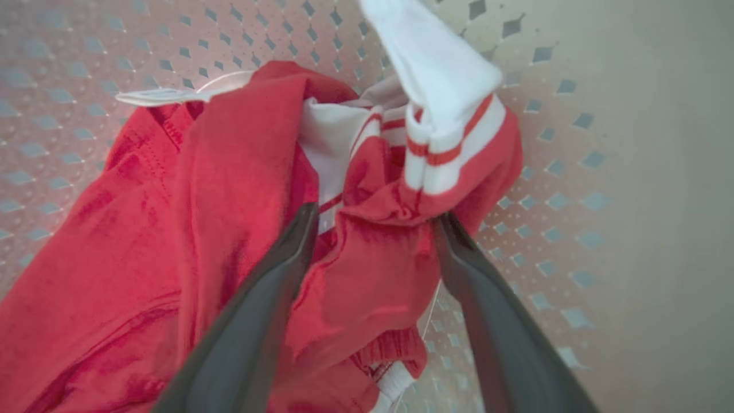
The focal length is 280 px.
What's the z-distance of the spot at pixel column 601, row 217 from the camera, in mm? Digits only.
=> 95
does the spot at pixel column 127, row 78 sit further than 300 mm away from the lens
Reply YES or NO.
=> NO.
distance camera the spot at pixel column 464, row 398
I need it in mm. Digits only.
=> 138
what is distance of the spot at pixel column 79, row 176 to the camera
I need it in mm. Digits only.
=> 122
What's the distance from my viewpoint to the spot at pixel column 456, row 373, in mm? Digits only.
=> 149
From this vantage point, how far off is the spot at pixel column 71, row 160, in mm? Digits only.
=> 115
Give the depth of the spot at pixel column 126, row 73 relative to the camera. I need it in mm. Digits only.
=> 120
